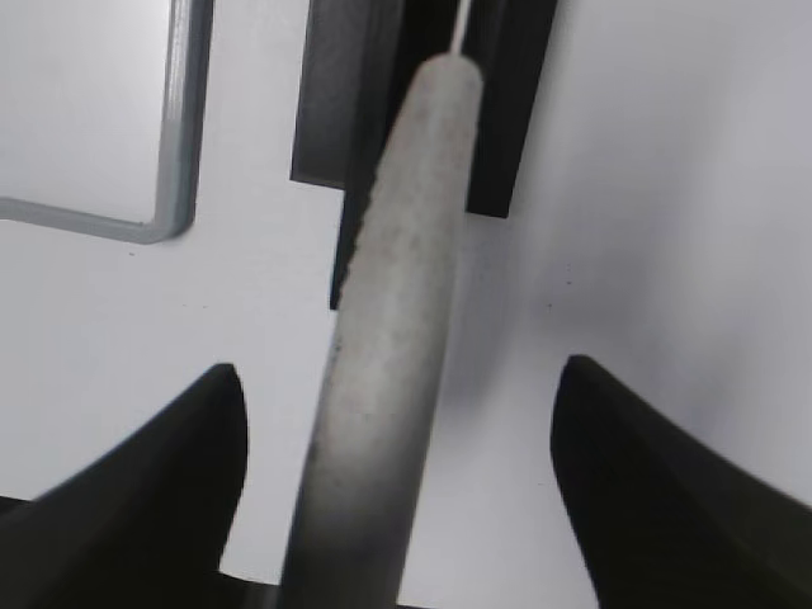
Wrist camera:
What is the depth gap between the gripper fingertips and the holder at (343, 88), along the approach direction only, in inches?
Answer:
4.6 in
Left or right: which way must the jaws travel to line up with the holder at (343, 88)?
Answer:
Left
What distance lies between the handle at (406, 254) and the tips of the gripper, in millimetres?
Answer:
44 mm
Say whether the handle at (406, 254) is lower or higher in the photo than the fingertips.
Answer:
Higher
